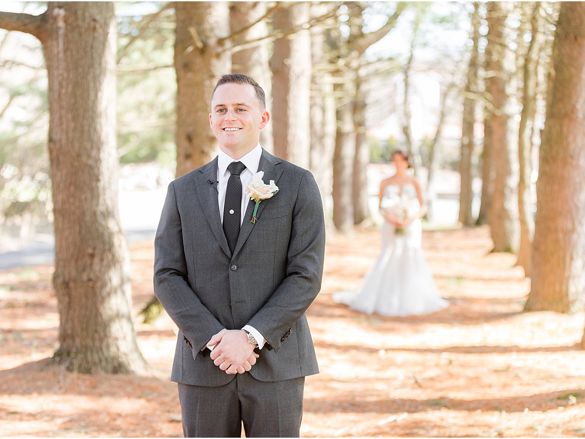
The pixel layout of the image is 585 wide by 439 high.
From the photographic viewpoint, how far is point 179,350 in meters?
2.92

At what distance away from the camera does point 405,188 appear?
33.5ft

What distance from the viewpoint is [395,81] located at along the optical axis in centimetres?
2831

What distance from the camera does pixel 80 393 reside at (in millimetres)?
5311

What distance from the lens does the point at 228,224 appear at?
2.85m

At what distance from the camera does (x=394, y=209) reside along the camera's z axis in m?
10.2

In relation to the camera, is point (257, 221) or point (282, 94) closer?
point (257, 221)

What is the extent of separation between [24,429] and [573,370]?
15.6ft

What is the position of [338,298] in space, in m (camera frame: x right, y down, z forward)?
(0.75, 1.29, 10.59)

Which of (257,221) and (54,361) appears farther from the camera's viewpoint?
(54,361)

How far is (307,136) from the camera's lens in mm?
13368

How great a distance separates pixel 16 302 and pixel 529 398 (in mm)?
7812

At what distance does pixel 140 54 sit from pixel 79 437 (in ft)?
42.8

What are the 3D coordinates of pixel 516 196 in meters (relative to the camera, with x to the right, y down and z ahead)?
(5.21, -0.53, 14.99)

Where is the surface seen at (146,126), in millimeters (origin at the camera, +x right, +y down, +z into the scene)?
(-4348, -2753, 19159)

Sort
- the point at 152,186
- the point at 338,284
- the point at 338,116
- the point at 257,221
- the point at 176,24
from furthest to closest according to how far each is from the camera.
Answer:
1. the point at 152,186
2. the point at 338,116
3. the point at 338,284
4. the point at 176,24
5. the point at 257,221

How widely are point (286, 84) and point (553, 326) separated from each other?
7.04m

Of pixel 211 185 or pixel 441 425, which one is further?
pixel 441 425

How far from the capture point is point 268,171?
2906mm

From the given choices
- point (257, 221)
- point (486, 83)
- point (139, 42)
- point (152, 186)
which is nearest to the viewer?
point (257, 221)

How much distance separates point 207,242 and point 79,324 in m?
3.30

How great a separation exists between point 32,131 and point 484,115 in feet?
40.2

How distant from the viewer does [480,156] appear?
108ft
